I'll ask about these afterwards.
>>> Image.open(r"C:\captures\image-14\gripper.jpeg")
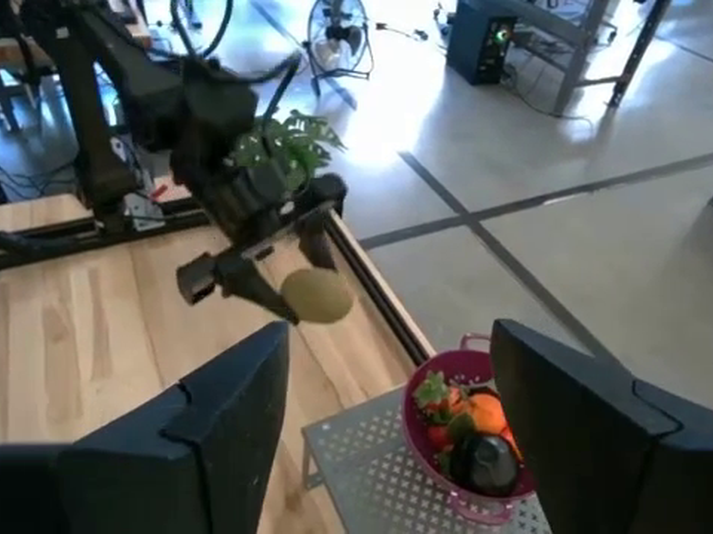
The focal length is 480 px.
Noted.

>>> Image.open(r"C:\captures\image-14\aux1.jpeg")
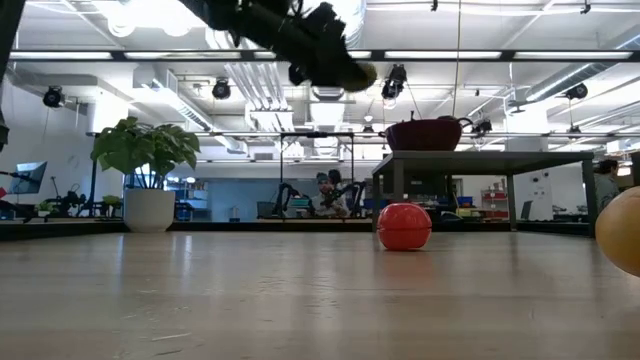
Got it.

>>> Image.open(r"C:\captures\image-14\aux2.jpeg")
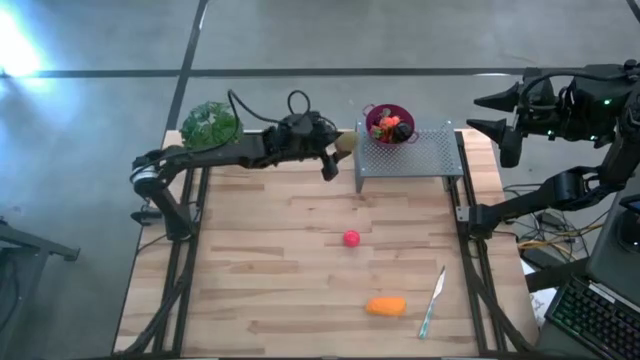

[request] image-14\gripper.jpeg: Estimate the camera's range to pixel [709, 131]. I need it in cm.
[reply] 336
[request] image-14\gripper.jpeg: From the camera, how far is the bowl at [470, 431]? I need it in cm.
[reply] 45
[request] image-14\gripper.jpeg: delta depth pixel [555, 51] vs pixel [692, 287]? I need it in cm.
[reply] 112
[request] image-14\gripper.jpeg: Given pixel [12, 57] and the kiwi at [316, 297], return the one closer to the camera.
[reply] kiwi at [316, 297]
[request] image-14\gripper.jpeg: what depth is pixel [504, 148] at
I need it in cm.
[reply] 296
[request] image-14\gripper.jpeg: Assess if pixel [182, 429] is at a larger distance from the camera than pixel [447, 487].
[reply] Nope.
